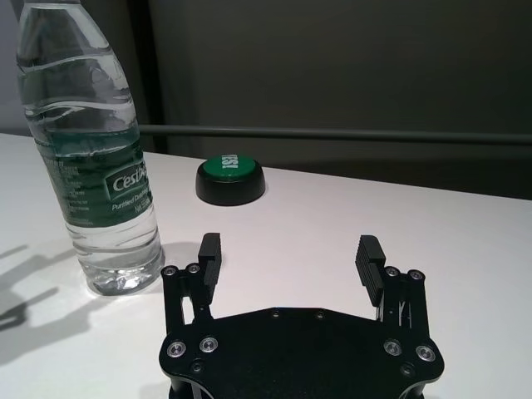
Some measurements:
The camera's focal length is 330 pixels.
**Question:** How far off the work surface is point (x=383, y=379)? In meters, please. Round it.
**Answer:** around 0.11 metres

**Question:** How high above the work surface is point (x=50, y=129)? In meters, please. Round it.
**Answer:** around 0.14 metres

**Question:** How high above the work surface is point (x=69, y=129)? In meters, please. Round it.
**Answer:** around 0.14 metres

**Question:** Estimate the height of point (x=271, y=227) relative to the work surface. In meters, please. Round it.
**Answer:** around 0.00 metres

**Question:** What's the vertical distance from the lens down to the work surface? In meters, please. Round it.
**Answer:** around 0.20 metres

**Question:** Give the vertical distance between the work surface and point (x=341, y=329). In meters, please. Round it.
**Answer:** around 0.11 metres

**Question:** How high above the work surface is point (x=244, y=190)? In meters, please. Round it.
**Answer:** around 0.02 metres

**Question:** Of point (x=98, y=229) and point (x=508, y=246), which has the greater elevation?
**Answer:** point (x=98, y=229)

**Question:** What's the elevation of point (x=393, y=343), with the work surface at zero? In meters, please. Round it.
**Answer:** around 0.11 metres

